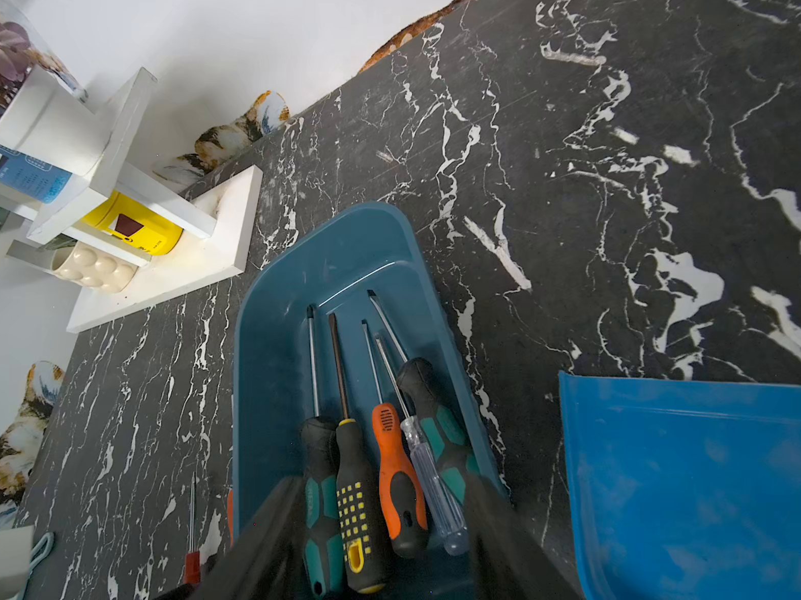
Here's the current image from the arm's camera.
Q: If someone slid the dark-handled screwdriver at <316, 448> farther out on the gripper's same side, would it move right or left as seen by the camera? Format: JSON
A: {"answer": "left"}
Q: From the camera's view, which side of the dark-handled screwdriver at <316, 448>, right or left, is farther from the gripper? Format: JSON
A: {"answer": "left"}
